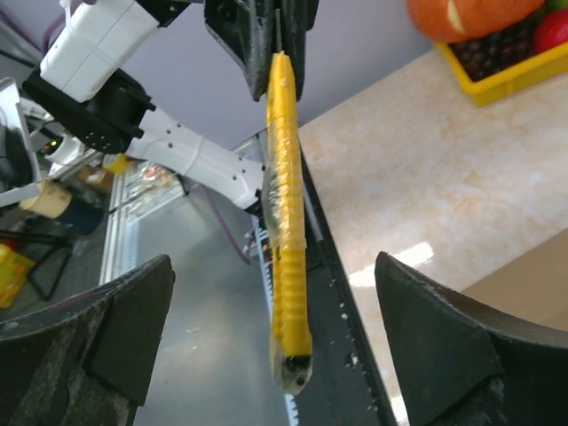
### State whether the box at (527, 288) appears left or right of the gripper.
right

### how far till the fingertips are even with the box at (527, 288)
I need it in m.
0.107

